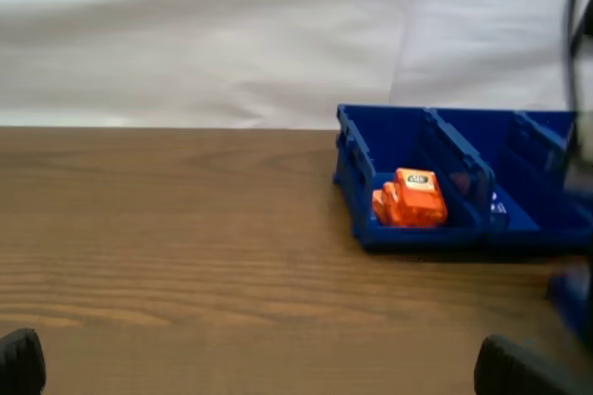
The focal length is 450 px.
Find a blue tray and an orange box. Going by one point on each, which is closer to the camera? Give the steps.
Blue tray: pixel (506, 158), depth ≈ 49.2 cm
Orange box: pixel (420, 199), depth ≈ 39.0 cm
Depths: 39.0 < 49.2
Answer: orange box
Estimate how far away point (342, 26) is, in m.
0.547
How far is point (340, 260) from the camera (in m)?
0.388
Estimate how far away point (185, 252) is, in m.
0.392
